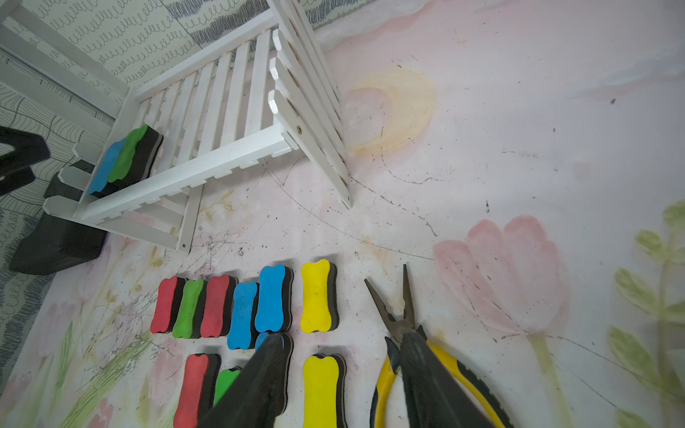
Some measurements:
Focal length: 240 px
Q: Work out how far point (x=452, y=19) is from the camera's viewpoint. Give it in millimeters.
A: approximately 369 mm
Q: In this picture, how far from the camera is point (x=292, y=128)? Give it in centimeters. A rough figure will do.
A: approximately 19 cm
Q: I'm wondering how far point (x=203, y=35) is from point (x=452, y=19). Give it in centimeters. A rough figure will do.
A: approximately 53 cm
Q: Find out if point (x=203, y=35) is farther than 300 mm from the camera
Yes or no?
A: yes
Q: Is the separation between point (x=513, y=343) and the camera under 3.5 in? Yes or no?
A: no
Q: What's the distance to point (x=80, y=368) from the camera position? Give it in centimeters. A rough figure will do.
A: approximately 39 cm
